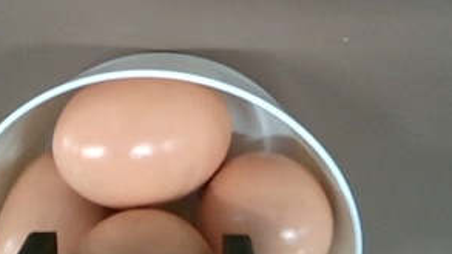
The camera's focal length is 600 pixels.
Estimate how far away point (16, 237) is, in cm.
17.0
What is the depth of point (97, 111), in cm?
15.8
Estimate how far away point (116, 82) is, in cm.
16.2
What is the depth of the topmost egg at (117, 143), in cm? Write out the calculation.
True size ≈ 4.9 cm
Edge pixels: (53, 143), (229, 143)
Apparent size = 229 - 53 = 176 px
Distance from the camera = focal length × true size / apparent size = 600 × 4.9 / 176 = 16.7 cm
